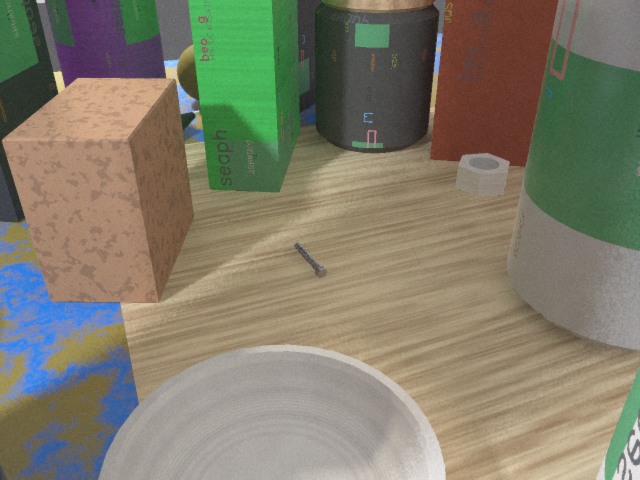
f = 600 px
- Let me check the distance from the box at (105, 188) to the nut at (480, 178).
- 191 mm
- What's the depth to the bolt at (311, 261)?
- 263 mm
- Depth reading at the box at (105, 188)?
- 216 mm
- Depth reading at the nut at (480, 178)?
- 315 mm
- The surface at (31, 108) or the surface at (42, 239), which one's closer?
- The surface at (42, 239)
